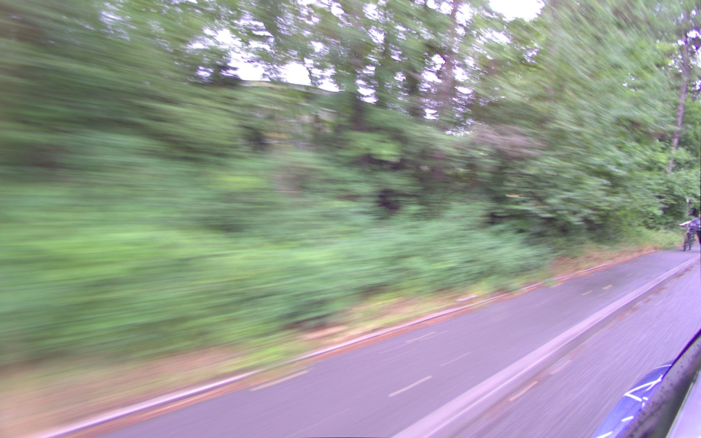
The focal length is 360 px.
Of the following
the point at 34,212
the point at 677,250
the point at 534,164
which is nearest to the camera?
the point at 34,212

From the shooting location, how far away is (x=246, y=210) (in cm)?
555

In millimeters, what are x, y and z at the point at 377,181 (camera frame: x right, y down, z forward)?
(721, -714, 8185)

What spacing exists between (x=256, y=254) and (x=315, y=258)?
788 mm

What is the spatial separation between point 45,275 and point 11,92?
110 inches

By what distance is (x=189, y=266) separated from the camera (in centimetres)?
392

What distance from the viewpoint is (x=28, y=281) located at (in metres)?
2.86

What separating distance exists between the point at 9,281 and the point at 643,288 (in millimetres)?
9150

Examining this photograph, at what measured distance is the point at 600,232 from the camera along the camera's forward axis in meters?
13.2

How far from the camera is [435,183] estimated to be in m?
8.93

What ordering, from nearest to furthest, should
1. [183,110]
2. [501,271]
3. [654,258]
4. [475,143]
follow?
1. [183,110]
2. [501,271]
3. [475,143]
4. [654,258]

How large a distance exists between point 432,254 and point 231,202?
132 inches

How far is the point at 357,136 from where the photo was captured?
900 centimetres

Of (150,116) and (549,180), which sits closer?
(150,116)

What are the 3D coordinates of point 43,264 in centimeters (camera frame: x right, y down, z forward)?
(-233, 37, 280)

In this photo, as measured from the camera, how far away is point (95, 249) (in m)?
2.90

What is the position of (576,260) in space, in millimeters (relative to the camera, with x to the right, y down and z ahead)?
(6188, 1165, 9723)

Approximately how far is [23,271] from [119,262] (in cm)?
114

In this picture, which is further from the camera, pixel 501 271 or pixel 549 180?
pixel 549 180

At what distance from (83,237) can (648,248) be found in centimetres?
1694

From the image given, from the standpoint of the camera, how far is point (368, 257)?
5.31m

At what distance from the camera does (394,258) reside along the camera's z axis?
5883 millimetres
